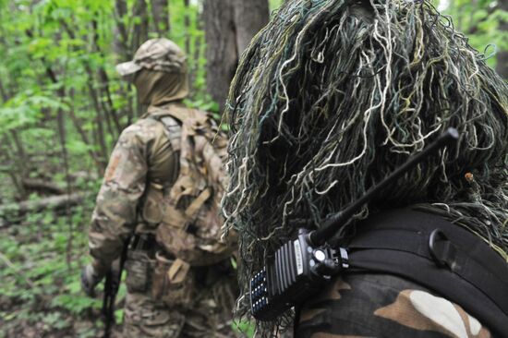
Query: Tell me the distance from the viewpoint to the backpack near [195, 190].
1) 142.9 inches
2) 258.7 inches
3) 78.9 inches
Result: 3
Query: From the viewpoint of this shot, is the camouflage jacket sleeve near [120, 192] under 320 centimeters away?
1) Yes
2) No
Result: 1
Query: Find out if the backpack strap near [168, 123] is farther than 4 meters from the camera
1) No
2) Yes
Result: 1
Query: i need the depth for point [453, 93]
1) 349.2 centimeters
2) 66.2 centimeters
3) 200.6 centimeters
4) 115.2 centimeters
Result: 4
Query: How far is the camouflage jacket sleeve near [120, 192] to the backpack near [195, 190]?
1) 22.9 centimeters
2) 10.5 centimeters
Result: 1
